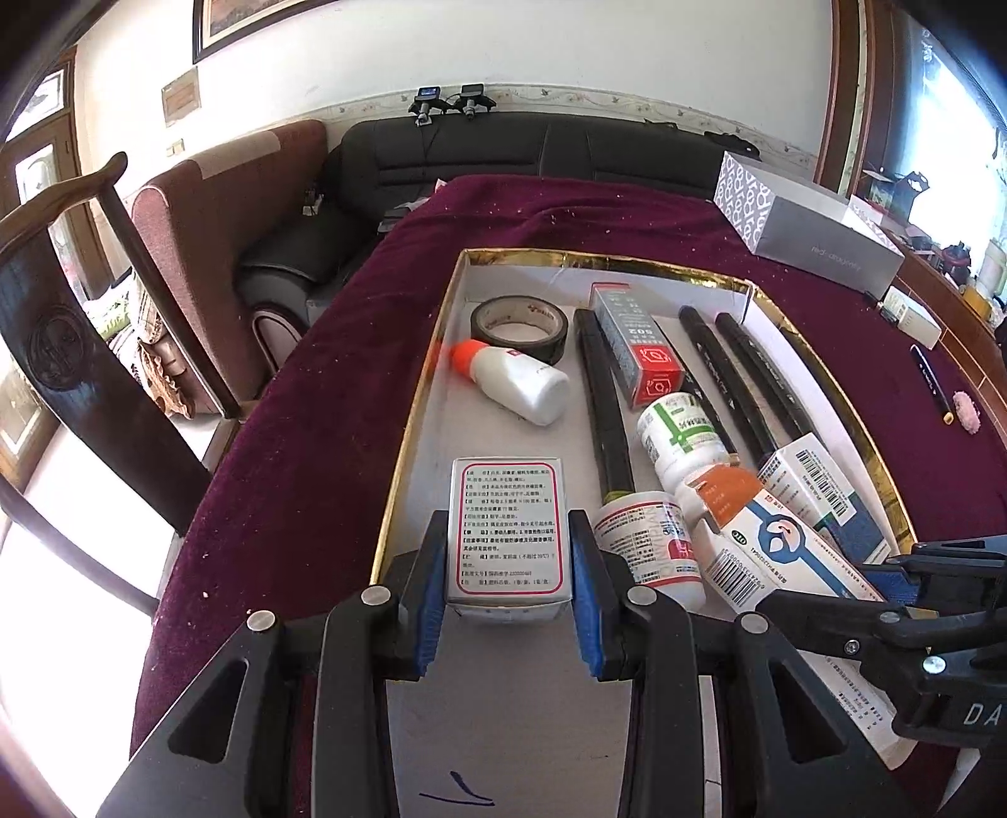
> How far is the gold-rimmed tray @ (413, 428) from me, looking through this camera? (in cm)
About 13.3 centimetres.
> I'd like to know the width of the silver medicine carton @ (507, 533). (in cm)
Best guess: 3.3 centimetres.
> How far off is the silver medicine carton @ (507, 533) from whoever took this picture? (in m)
Approximately 0.101 metres.
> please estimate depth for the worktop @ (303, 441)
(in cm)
Depth: 17.5 centimetres.
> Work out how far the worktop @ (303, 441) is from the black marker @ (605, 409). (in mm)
approx 150 millimetres
